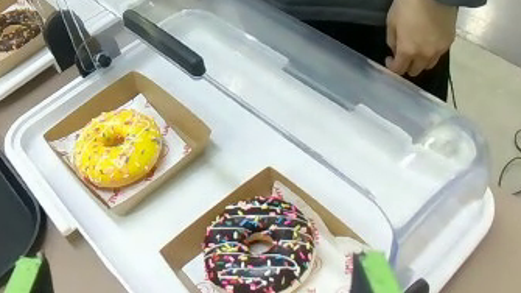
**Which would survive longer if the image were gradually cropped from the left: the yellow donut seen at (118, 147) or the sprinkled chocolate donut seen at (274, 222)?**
The sprinkled chocolate donut.

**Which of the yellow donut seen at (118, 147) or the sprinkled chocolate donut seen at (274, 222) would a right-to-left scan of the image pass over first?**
The sprinkled chocolate donut.

